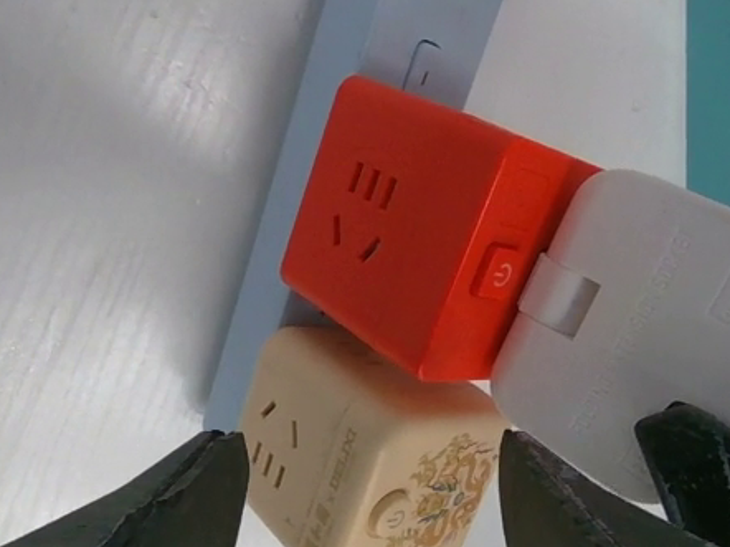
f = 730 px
Would tapping the white flat plug from the right move it closer to the middle of the image?
Answer: Yes.
In a NumPy image array indexed as img[row, col] with row 0 at the top, is the row index of the white flat plug smaller than that of the red cube socket at (408, 243)?
Answer: No.
From the viewpoint of someone looking back toward the camera, is the white flat plug right of the red cube socket at (408, 243)?
Answer: No.
Plotting raw top-origin pixel (x, y) centers on a standard y-up chart, which point sits nearer the chart's bottom, the red cube socket at (408, 243) or the beige cube socket at (365, 501)?
Answer: The red cube socket.
